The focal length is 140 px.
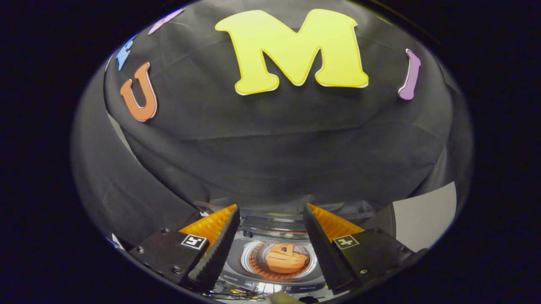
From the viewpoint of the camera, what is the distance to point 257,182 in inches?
25.55

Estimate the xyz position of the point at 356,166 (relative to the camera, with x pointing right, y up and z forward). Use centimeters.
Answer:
(36.1, -6.4, 52.2)

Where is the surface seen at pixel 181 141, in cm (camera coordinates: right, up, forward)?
(-41.9, 6.2, 51.2)

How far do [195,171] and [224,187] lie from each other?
204mm

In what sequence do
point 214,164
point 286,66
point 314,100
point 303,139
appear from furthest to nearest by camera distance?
1. point 214,164
2. point 303,139
3. point 314,100
4. point 286,66

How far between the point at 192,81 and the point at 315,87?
1.244ft

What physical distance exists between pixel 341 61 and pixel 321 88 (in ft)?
0.38

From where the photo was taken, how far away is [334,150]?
476mm

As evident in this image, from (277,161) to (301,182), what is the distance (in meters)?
0.18

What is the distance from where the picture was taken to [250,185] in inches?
26.69

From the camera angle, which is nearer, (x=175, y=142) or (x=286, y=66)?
(x=286, y=66)

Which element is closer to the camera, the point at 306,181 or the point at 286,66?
the point at 286,66

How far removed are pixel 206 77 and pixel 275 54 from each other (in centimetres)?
21.6

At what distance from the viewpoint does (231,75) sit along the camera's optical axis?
307mm

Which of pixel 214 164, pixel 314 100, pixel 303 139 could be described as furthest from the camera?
pixel 214 164

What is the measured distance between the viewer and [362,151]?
18.35 inches

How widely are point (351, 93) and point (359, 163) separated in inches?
13.97

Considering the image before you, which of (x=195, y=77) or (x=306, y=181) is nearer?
(x=195, y=77)

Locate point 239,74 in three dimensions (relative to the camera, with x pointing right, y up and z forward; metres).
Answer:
(-0.096, 0.251, 0.305)

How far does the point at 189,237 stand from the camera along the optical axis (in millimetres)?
62

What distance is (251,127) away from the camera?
43.5 centimetres

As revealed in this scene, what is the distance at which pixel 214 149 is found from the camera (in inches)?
20.63

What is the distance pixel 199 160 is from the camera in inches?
23.25
